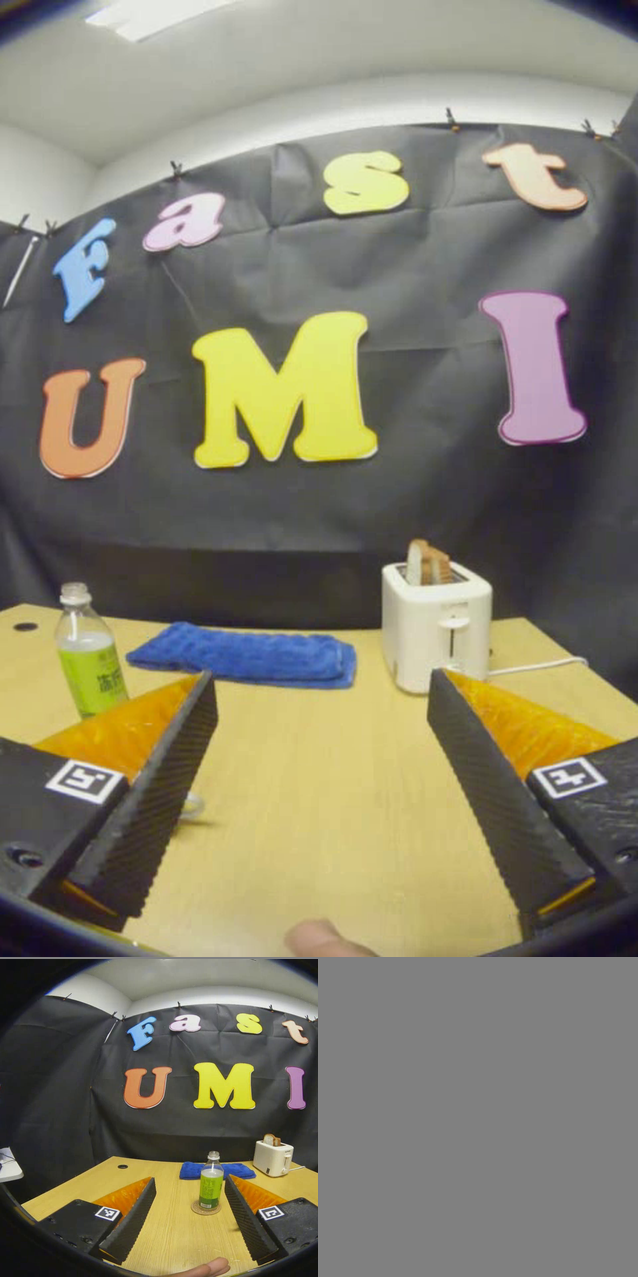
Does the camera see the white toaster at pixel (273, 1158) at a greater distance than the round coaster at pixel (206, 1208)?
Yes
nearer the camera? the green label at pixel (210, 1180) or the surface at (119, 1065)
The green label at pixel (210, 1180)
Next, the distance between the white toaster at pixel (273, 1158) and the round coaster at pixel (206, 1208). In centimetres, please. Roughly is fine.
36cm
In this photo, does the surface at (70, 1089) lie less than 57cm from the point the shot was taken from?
No
